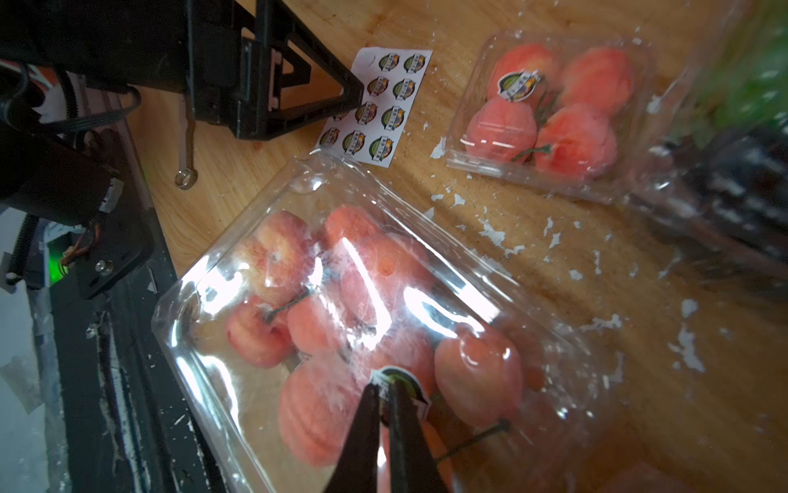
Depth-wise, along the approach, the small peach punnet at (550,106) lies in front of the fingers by 12 centimetres.
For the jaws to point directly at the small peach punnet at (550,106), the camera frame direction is up.
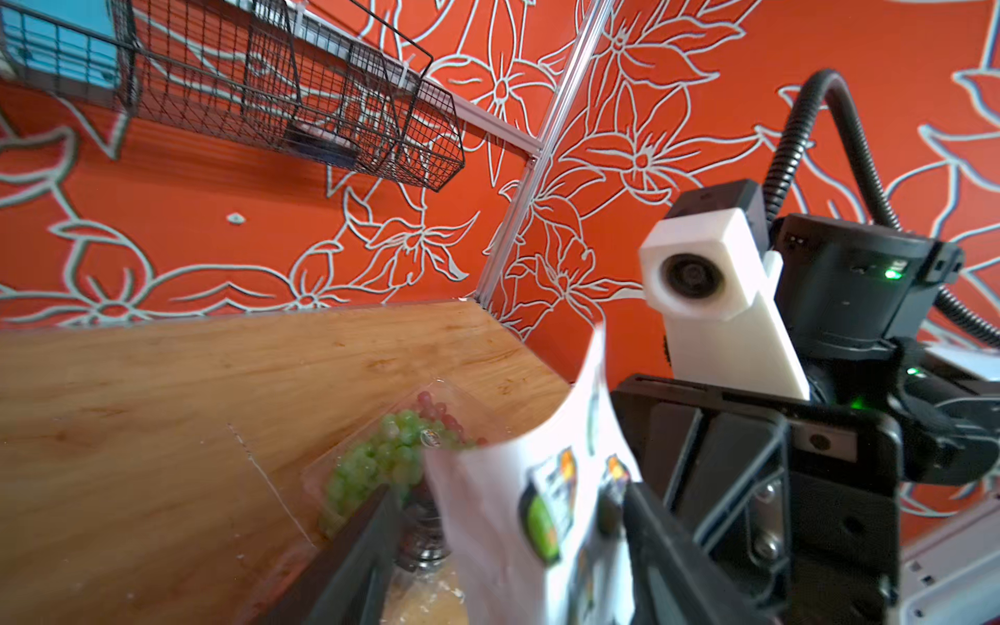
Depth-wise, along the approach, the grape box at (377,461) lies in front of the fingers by 18 centimetres.
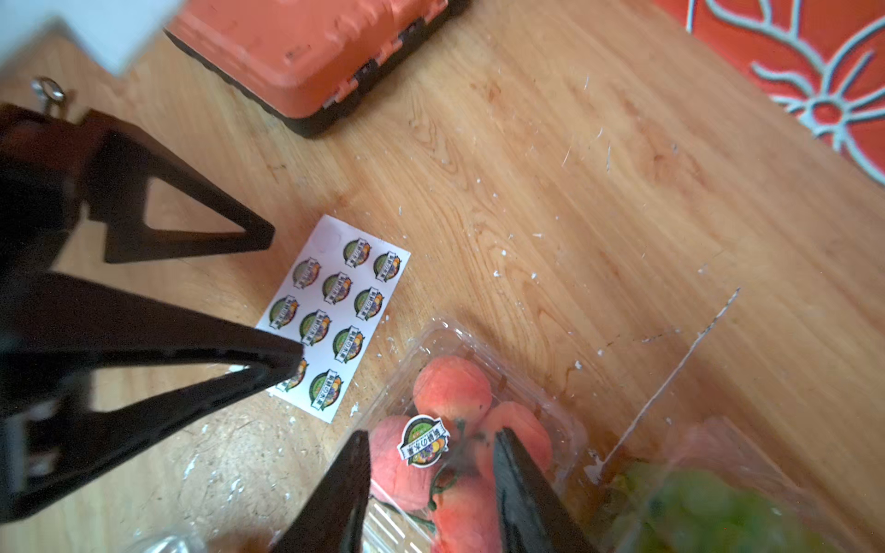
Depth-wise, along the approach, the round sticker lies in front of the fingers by 4 centimetres.
